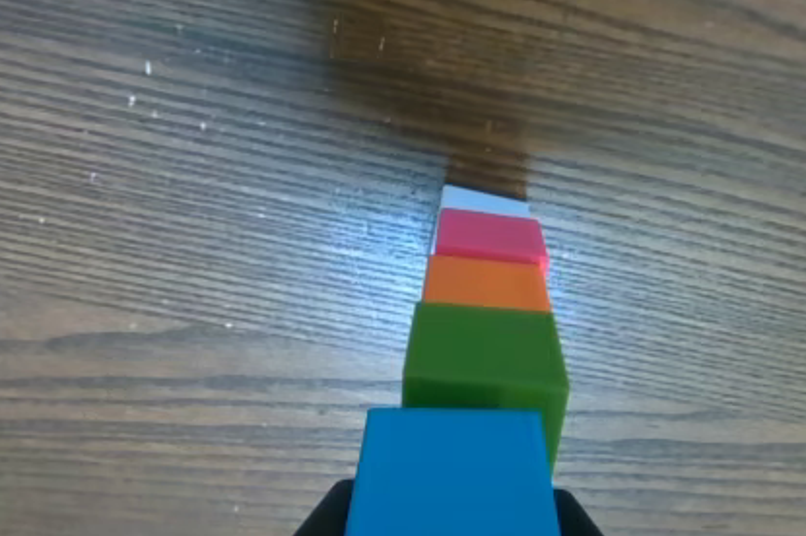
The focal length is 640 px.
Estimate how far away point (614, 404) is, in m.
0.225
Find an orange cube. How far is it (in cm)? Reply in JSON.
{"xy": [467, 282], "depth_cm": 12.8}
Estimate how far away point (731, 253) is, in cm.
19.8
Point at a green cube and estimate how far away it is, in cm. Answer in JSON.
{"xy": [484, 362], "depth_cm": 10.1}
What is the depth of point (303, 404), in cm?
23.0
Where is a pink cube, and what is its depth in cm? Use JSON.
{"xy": [480, 235], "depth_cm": 15.1}
